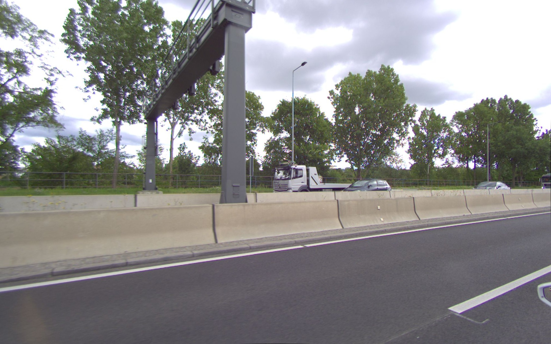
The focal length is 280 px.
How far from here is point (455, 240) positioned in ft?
21.3

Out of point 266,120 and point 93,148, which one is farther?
point 266,120

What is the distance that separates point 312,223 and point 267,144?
29275 millimetres

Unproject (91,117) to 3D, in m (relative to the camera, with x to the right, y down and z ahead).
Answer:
(-16.24, -4.74, 24.67)

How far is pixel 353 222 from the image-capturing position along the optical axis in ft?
25.8

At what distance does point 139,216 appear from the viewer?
5.12m

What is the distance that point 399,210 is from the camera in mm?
9160

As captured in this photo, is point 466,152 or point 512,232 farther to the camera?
point 466,152

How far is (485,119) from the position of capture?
190 feet

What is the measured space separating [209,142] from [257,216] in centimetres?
3095

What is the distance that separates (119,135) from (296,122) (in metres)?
18.8

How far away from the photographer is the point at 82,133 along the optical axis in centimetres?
2744

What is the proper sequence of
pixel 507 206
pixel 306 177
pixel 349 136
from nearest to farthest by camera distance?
pixel 507 206 → pixel 306 177 → pixel 349 136

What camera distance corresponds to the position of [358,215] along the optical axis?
8077 mm

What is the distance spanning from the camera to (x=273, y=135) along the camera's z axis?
39431 mm

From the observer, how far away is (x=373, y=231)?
24.2 ft

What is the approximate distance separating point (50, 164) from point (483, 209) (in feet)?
101

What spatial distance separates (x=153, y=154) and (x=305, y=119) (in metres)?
19.3

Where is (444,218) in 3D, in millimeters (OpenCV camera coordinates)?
(5523, 1429, 9359)

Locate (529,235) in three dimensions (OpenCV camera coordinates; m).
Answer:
(6.54, 1.55, 7.35)

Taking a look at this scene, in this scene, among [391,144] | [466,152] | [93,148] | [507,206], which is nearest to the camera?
[507,206]

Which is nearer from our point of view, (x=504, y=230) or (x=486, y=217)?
(x=504, y=230)

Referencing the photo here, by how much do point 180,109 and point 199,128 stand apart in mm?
3941
